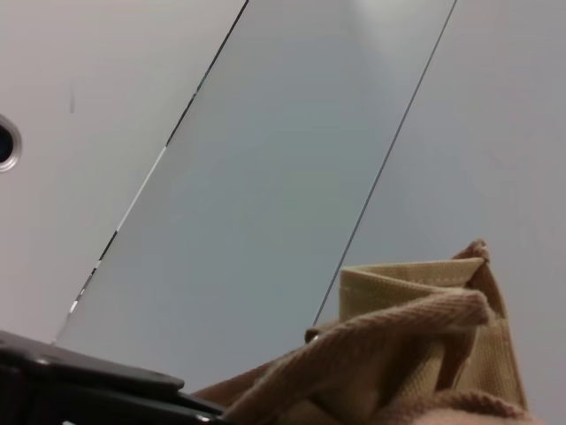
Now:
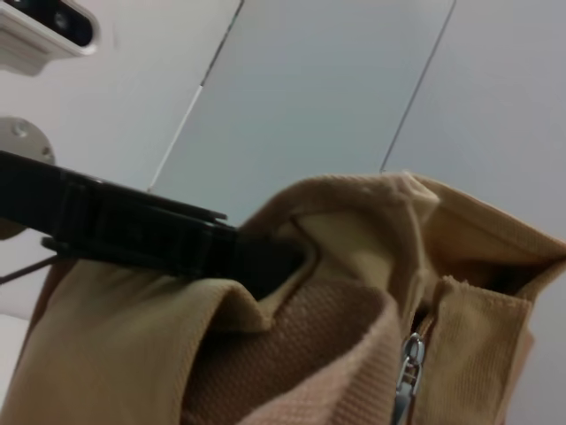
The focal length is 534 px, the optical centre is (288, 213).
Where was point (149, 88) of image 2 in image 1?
[107, 153]
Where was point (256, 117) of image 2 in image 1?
[219, 184]
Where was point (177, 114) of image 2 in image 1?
[135, 179]
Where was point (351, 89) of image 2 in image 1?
[317, 160]
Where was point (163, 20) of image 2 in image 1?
[124, 84]
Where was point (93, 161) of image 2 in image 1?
[41, 228]
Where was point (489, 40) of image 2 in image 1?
[454, 116]
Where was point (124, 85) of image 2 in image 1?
[79, 149]
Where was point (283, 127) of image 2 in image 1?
[247, 196]
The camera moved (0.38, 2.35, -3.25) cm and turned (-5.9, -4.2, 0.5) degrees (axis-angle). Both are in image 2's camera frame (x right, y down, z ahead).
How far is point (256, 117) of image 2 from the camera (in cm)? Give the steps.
Match in image 1: (219, 184)
Lens distortion: small
With the camera's turn undone = (219, 184) rotated by (5.9, 4.2, -0.5) degrees = (258, 129)
Disparity in y = 129 - 117 = 12 px
Pixels from centre = 129 - 213 = -84 px
Depth = (focal length * move down - pixels from centre * move ahead) / disparity = (534 * 2.35 - (-84) * (-3.25)) / 12 = (1254.9 - 273) / 12 = 981.9 / 12 = 81.8 cm
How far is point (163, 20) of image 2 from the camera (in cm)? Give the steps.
Match in image 1: (124, 84)
Lens distortion: small
With the camera's turn undone = (124, 84) rotated by (5.9, 4.2, -0.5) degrees = (160, 29)
Disparity in y = 29 - 20 = 9 px, too small to triangulate
Depth: about 85.0 cm
